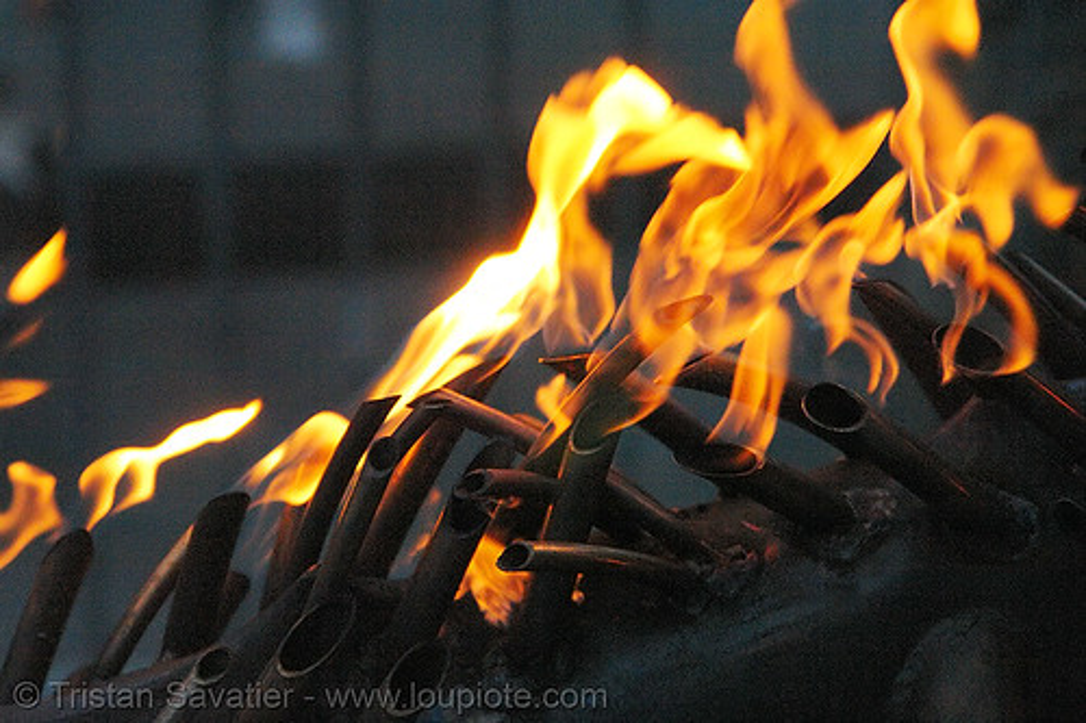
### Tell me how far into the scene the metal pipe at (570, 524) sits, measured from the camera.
~60 cm

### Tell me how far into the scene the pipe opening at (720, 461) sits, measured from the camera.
~62 cm

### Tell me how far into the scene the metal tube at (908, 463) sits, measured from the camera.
~60 cm

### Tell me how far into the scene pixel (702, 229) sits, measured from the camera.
~79 cm

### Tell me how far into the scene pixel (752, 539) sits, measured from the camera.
~63 cm

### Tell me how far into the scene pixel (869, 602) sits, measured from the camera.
~61 cm

